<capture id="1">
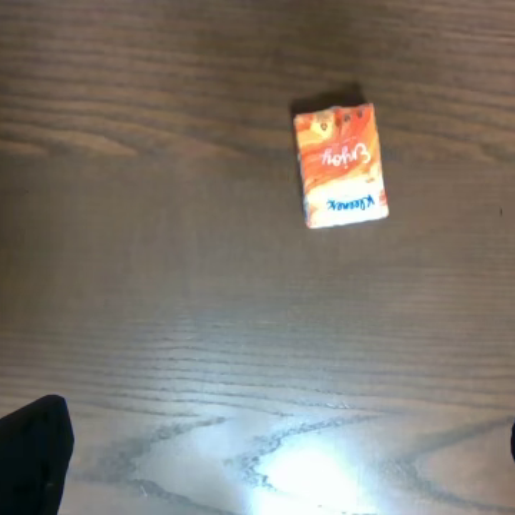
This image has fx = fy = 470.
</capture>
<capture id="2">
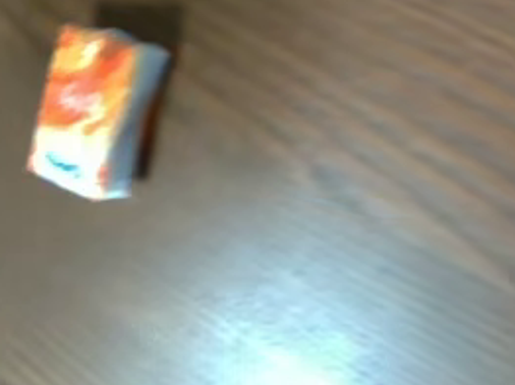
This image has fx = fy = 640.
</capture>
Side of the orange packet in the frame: left.
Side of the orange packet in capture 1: right.
